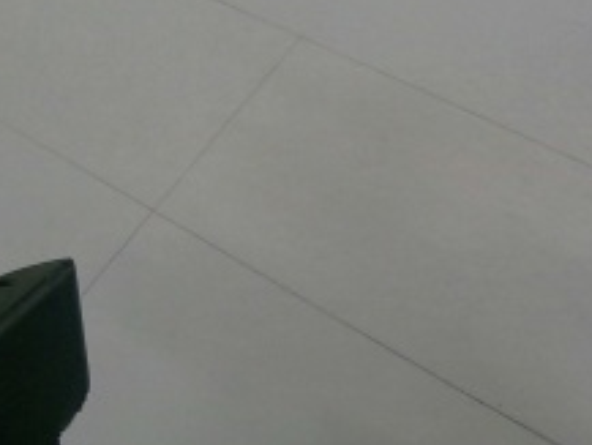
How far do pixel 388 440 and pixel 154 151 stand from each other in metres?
0.128

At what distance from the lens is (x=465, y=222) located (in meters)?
0.195

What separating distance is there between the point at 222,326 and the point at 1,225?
0.287 feet

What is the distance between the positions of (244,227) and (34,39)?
127 mm

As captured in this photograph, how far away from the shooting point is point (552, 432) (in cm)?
16.2

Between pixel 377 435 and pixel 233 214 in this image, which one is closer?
pixel 377 435

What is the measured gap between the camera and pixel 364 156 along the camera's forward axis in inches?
8.24

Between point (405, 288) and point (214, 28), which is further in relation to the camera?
point (214, 28)

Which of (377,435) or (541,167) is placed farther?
(541,167)

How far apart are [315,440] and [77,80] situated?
163 mm

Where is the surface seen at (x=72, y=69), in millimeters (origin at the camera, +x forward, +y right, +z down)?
(238, -87, -60)

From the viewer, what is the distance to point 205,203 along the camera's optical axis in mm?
205

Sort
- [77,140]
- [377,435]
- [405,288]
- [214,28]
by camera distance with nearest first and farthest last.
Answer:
1. [377,435]
2. [405,288]
3. [77,140]
4. [214,28]

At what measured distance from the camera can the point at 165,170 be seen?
0.213m

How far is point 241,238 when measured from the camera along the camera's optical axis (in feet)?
0.649

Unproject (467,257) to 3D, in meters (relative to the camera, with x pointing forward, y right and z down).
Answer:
(0.189, 0.055, 0.012)

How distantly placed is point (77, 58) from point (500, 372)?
195 millimetres

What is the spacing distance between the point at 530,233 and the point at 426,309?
0.145 ft

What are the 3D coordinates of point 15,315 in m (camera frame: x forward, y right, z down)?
(0.073, -0.034, 0.011)

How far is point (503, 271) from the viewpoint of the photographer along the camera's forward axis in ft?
0.609

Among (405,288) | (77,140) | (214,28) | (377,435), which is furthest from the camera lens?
(214,28)

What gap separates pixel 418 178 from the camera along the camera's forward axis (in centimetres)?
20.4

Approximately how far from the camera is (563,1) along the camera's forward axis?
0.780 feet
